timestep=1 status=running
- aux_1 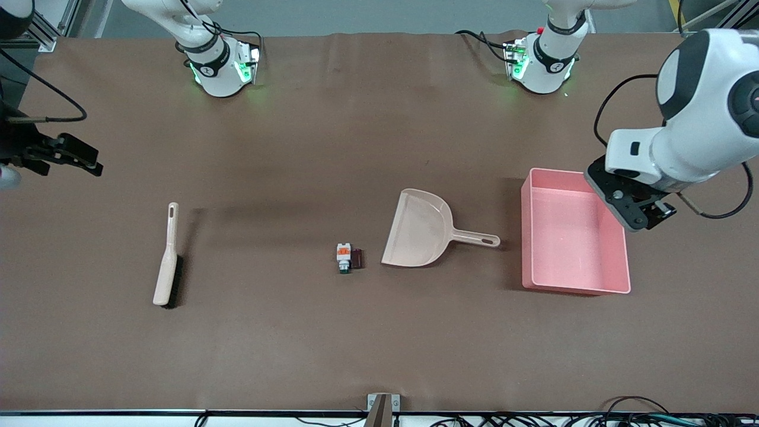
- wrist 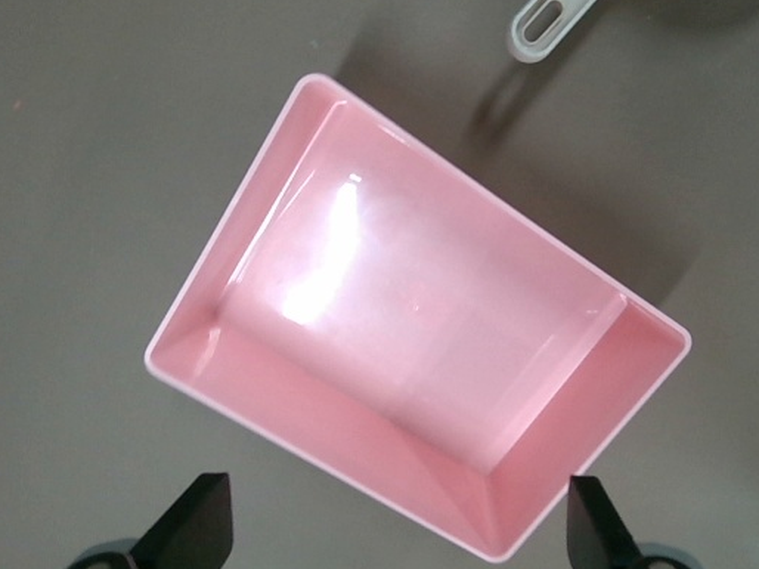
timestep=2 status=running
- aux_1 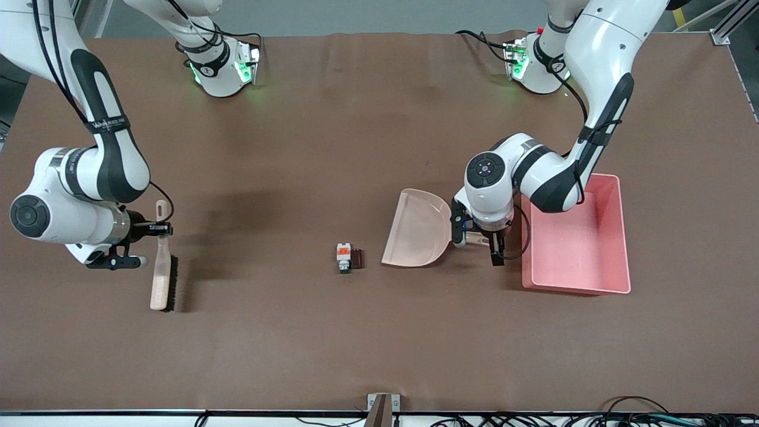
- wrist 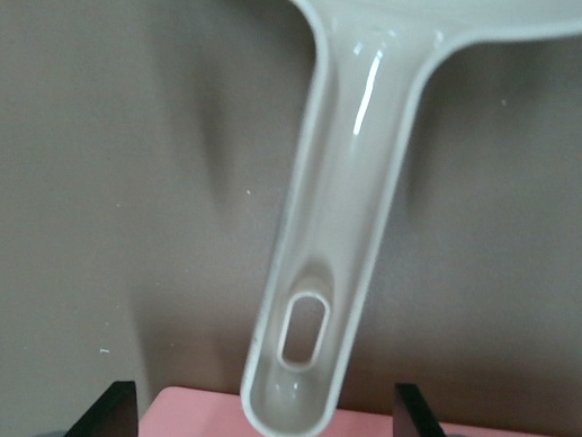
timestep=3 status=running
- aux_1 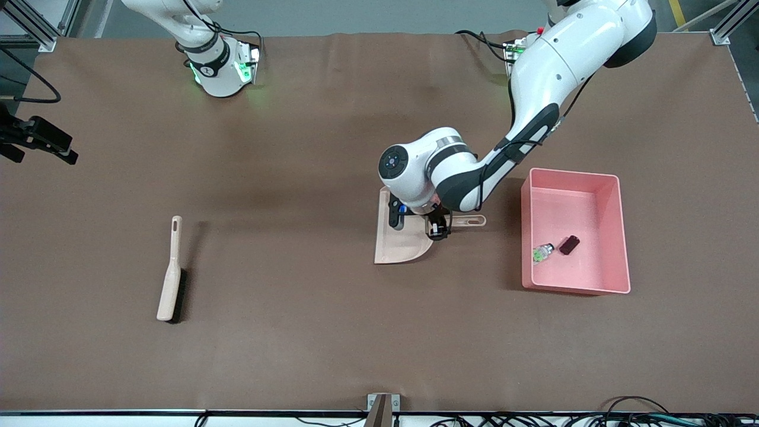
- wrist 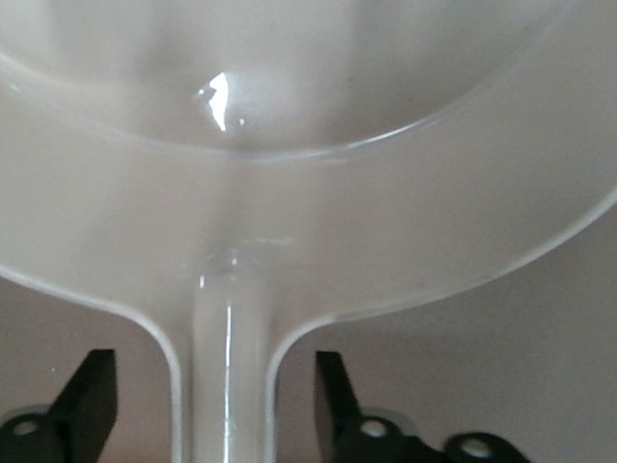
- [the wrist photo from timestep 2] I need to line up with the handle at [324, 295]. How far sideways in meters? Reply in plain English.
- The lateral move that lines the hand up with the handle at [324, 295] is 0.021 meters to the right.
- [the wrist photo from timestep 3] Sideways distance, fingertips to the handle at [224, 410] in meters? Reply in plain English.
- To be in line with the handle at [224, 410], the fingertips should slide 0.004 meters to the right.
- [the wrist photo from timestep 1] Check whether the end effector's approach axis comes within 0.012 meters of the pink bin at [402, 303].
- no
